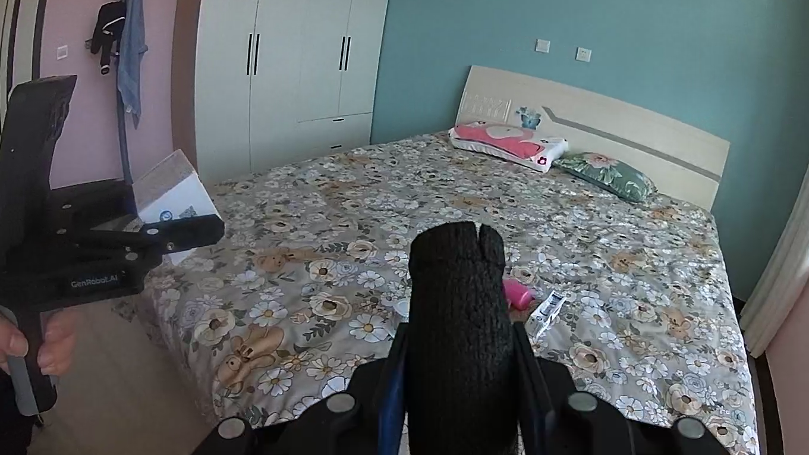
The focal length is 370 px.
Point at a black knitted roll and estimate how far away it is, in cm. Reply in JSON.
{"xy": [458, 373], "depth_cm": 9.1}
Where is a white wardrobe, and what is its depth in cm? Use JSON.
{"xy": [283, 5], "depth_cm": 176.1}
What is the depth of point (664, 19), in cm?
161.2
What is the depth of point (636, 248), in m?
1.23
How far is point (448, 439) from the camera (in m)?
0.08
